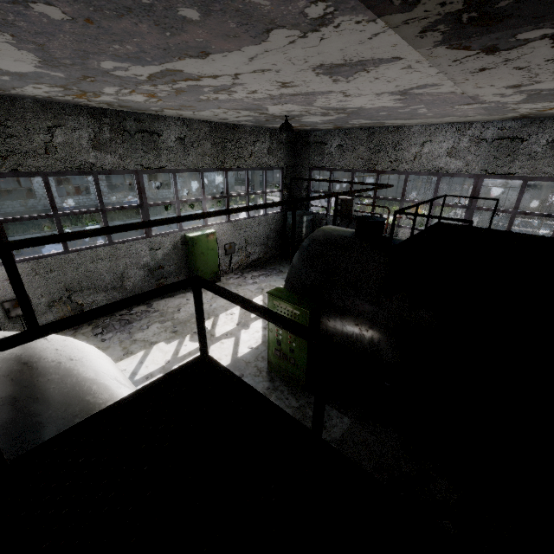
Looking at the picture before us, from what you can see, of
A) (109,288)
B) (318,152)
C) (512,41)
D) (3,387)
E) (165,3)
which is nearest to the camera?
(3,387)

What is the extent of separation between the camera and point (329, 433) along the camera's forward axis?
6.11m

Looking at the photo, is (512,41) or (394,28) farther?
(512,41)

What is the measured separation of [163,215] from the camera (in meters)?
28.4

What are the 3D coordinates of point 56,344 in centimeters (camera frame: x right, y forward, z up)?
(-278, 349, -85)

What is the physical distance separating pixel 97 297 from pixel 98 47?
8.36 m

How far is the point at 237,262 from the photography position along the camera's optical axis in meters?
14.7

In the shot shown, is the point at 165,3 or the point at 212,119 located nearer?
the point at 165,3

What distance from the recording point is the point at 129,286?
35.3 ft

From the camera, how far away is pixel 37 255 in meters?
8.43

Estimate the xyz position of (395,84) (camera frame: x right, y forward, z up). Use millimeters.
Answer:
(2293, 5375, 3737)

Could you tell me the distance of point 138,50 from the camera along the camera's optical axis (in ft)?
12.7

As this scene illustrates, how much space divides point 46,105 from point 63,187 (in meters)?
27.9

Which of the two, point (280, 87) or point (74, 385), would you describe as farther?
point (280, 87)

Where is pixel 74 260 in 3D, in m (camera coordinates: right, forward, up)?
(-6.70, 9.14, 0.53)

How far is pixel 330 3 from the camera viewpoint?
8.59 feet

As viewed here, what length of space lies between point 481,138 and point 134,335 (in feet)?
47.0

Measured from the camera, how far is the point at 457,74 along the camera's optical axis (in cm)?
471

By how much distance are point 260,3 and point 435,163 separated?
1132 cm

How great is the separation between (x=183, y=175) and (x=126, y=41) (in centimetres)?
3526

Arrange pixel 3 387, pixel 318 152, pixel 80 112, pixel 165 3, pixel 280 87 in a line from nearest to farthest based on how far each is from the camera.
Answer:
pixel 3 387
pixel 165 3
pixel 280 87
pixel 80 112
pixel 318 152

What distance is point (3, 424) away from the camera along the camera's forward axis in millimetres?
2115

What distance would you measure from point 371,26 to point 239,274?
468 inches
